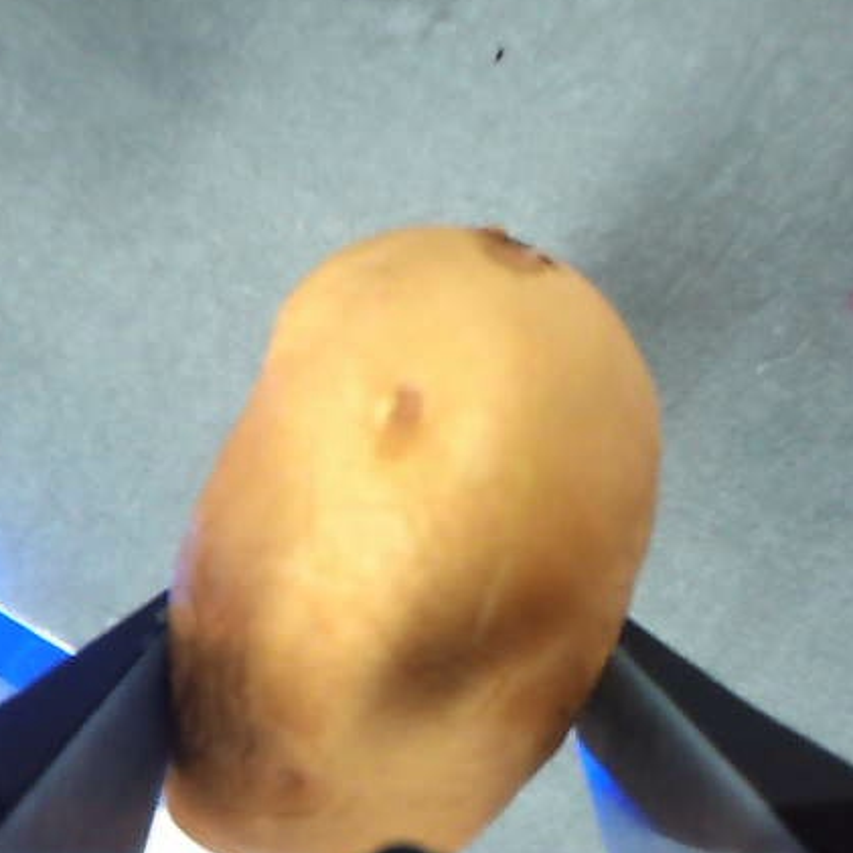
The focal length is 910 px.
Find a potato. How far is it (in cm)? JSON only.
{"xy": [412, 552], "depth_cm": 8.3}
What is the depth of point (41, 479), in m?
0.314
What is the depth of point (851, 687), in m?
0.337
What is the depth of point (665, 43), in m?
0.331
